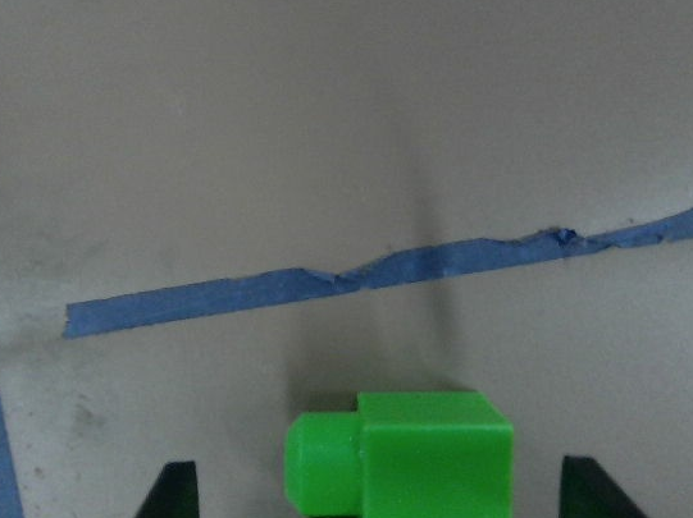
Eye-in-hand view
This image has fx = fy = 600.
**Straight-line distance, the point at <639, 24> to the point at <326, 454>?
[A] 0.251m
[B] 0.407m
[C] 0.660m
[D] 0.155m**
D

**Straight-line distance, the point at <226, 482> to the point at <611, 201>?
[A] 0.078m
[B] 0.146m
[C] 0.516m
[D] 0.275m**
B

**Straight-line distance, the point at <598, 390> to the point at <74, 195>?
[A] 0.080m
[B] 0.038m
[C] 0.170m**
C

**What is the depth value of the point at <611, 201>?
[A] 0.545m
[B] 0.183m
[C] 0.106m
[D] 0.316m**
B

